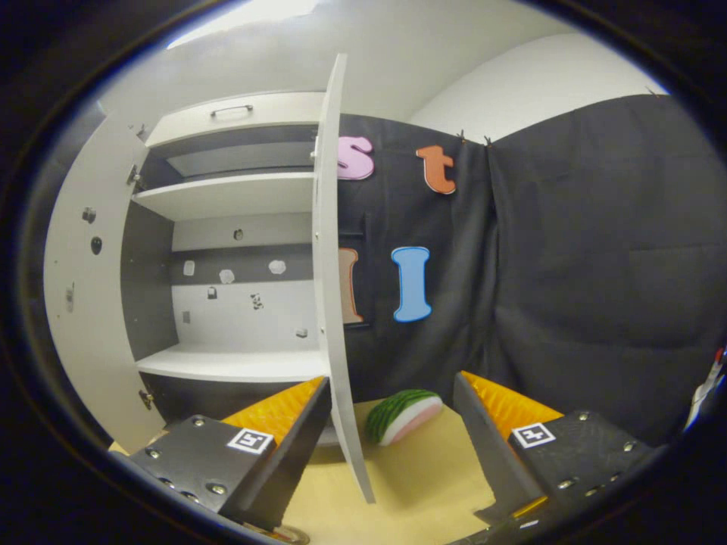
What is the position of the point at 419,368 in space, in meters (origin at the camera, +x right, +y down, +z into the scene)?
(0.221, 0.440, 0.891)

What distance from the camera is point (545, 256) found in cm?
78.6

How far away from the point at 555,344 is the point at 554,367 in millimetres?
117

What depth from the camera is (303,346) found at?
70.6cm

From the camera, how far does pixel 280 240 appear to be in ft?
2.332

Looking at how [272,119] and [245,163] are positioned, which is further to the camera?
[245,163]

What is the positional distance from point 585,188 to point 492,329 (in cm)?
83.4

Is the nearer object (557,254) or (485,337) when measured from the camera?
(557,254)

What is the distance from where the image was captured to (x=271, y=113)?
1.458 feet

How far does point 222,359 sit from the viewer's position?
1.746ft

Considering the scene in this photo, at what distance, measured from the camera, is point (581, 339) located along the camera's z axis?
0.604m

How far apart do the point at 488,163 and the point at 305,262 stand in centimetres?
109.0

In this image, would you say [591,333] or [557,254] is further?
[557,254]

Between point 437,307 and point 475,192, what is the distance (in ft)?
2.104

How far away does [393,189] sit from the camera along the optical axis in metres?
0.896

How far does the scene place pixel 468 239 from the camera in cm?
96.6

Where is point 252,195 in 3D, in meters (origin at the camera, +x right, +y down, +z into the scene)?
(-0.280, -0.216, 0.534)
